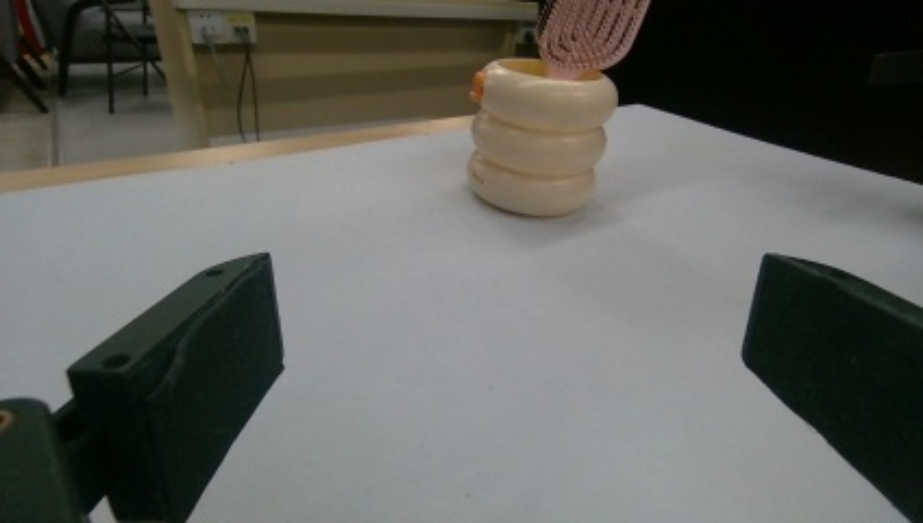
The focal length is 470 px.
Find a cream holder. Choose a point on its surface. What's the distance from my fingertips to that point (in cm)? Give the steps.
Where the fingertips would meet: at (503, 270), depth ≈ 11.2 cm
Cream holder: at (536, 127), depth ≈ 32.1 cm
Forward = object depth − fingertip depth = 32.1 − 11.2 = 20.9 cm
Right of the fingertips ≈ 4.1 cm
Down from the fingertips ≈ -9.3 cm
Total distance = √(forward² + right² + down²) = √(20.9² + 4.1² + (-9.3)²) = 23.2 cm
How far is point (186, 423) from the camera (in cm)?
6.4
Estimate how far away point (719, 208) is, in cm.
41.0
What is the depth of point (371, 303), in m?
0.256
